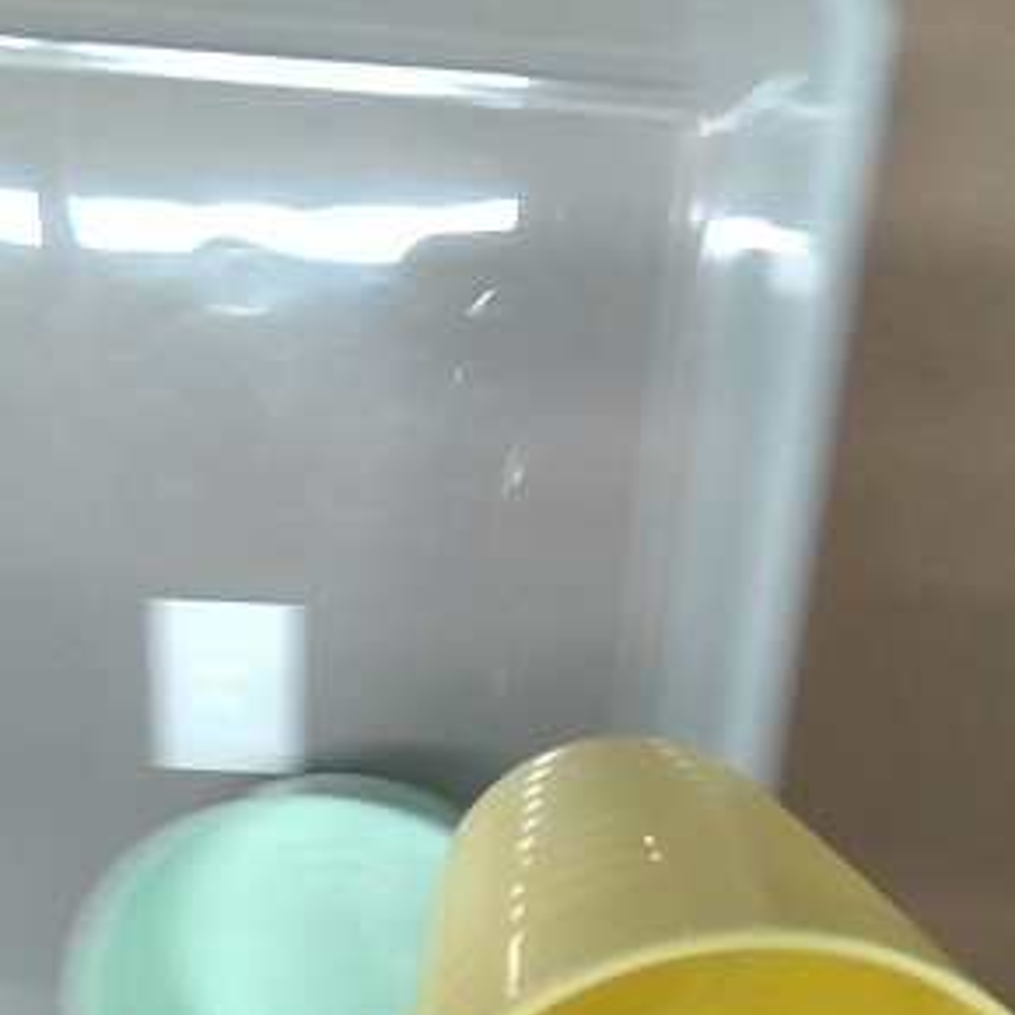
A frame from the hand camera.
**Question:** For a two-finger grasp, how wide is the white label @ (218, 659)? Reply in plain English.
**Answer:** roughly 1.6 inches

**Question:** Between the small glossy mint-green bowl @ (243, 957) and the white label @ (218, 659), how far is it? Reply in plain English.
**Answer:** Somewhere around 3.3 inches.

